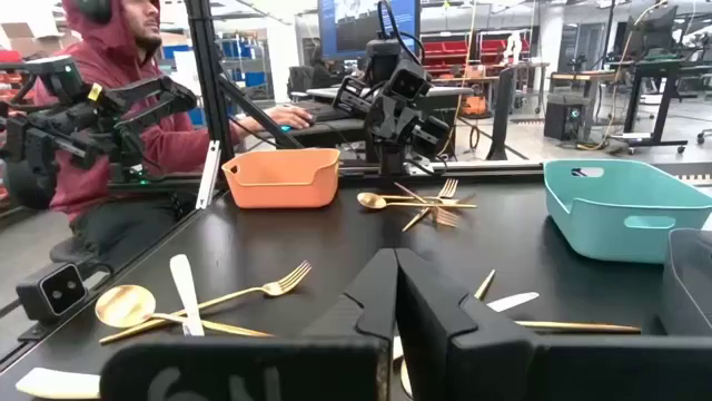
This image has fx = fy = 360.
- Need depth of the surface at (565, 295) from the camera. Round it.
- About 39 centimetres.
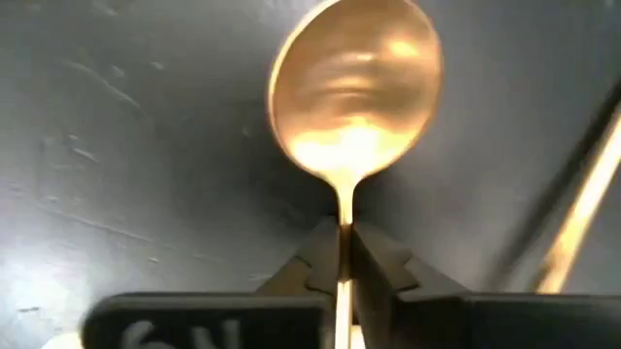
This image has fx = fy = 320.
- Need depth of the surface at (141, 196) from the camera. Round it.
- About 11 centimetres.
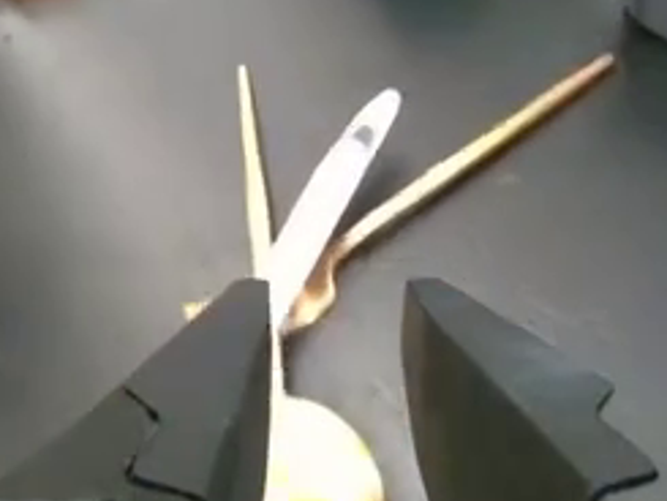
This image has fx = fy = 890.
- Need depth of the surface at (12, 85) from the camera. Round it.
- About 39 centimetres.
